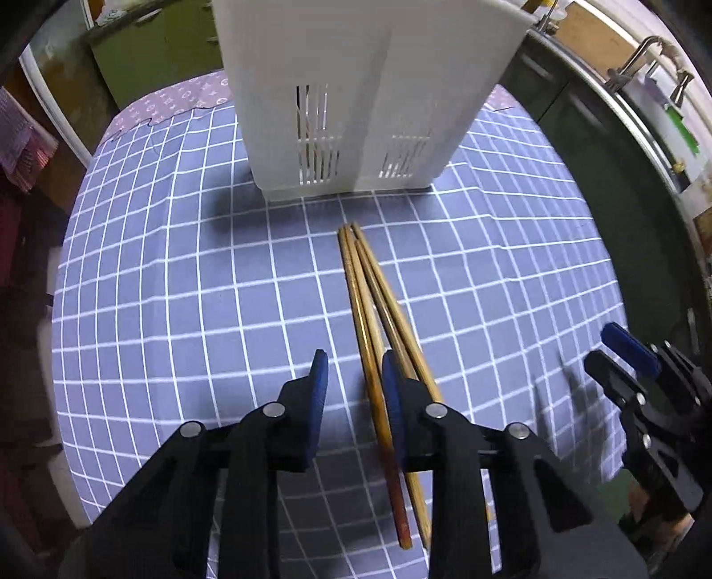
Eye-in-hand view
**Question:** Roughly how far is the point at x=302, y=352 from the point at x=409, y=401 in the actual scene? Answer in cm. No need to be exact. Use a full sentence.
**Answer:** Between the point at x=302, y=352 and the point at x=409, y=401, the distance is 9 cm.

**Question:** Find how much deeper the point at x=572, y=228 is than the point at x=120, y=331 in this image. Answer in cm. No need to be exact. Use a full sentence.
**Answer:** Seen from the camera, the point at x=572, y=228 lies further off than the point at x=120, y=331 by about 8 cm.

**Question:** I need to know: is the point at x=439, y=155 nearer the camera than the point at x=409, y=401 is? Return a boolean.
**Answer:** False

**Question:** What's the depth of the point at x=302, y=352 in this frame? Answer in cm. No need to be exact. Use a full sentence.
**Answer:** The point at x=302, y=352 has a depth from the camera of 16 cm.

